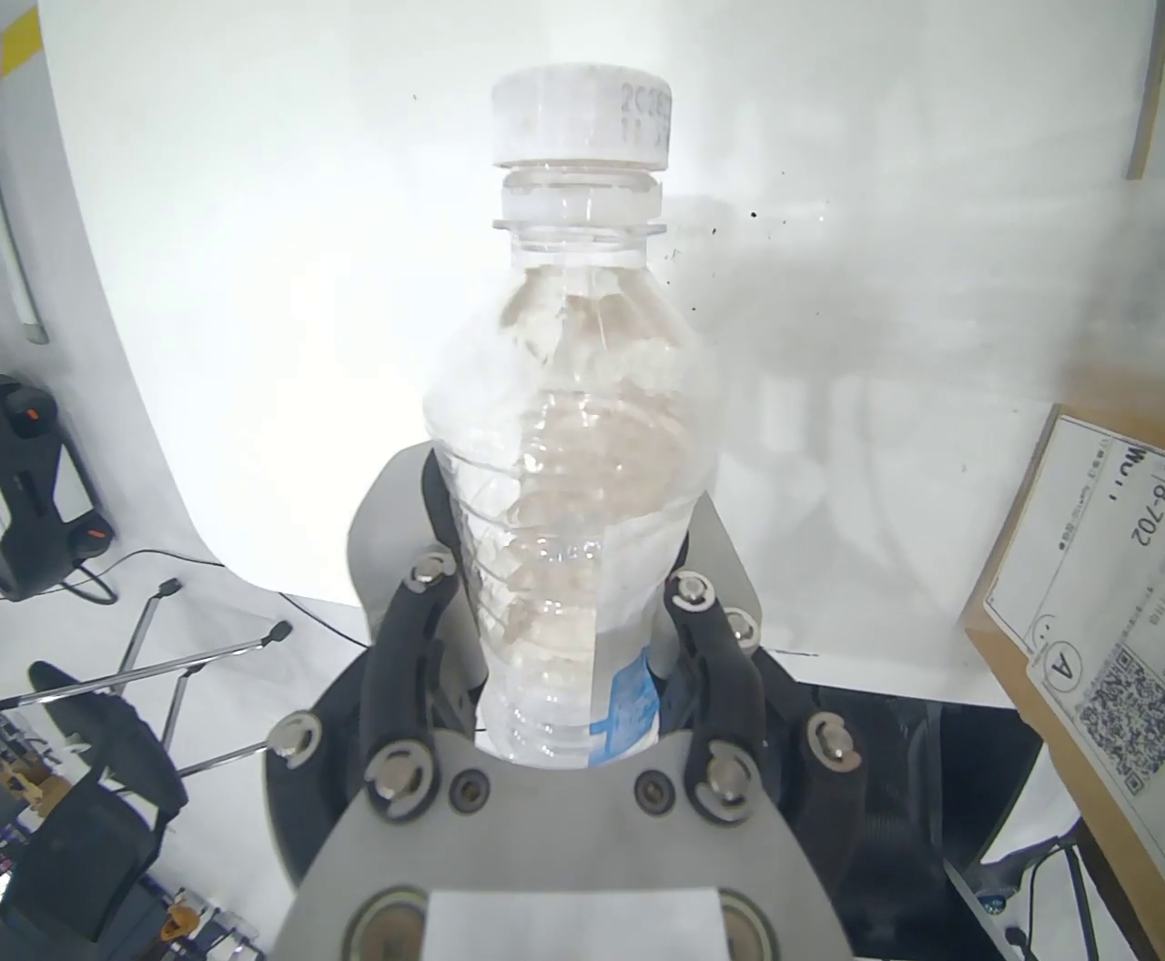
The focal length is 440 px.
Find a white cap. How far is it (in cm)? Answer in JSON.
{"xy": [560, 111], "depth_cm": 6.6}
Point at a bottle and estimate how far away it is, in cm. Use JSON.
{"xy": [572, 405], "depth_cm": 7.8}
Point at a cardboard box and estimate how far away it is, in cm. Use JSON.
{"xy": [1013, 579], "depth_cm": 14.7}
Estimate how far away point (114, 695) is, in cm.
102.3
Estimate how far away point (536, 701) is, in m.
0.116
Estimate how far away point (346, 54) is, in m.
0.143
